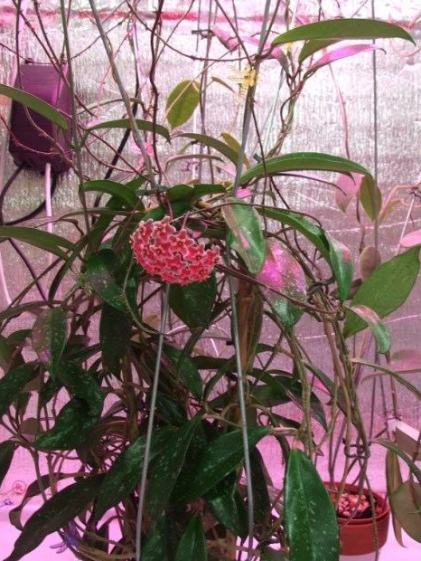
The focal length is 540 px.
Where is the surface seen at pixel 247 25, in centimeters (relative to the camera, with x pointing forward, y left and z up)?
(99, -7, 46)

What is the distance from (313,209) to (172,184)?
28 cm

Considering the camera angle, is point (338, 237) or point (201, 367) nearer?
point (201, 367)

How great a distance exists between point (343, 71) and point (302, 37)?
1.95 feet

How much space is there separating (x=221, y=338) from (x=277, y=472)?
54cm

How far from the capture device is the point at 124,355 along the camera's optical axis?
1.73ft

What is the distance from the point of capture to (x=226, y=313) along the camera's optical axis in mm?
582

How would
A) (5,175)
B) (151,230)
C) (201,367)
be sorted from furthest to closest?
(5,175), (201,367), (151,230)

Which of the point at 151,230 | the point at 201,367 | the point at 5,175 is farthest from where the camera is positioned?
the point at 5,175

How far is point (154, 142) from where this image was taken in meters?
0.50

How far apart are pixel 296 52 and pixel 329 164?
654 mm

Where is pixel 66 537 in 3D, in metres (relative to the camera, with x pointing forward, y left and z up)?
(0.59, 0.16, -0.28)

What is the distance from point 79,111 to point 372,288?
1.79 ft

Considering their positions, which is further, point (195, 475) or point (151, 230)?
point (195, 475)

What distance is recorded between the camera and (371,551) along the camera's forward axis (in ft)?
2.60

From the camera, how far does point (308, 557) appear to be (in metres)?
0.42

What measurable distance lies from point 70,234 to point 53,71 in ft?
0.93

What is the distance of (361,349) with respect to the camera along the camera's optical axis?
0.82 m

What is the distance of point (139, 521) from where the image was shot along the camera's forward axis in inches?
16.7

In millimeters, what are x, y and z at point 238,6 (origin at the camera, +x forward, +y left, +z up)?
(989, -51, 497)

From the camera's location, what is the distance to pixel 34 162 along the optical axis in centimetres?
90

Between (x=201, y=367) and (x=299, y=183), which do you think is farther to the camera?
(x=299, y=183)

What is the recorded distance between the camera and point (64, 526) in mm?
558
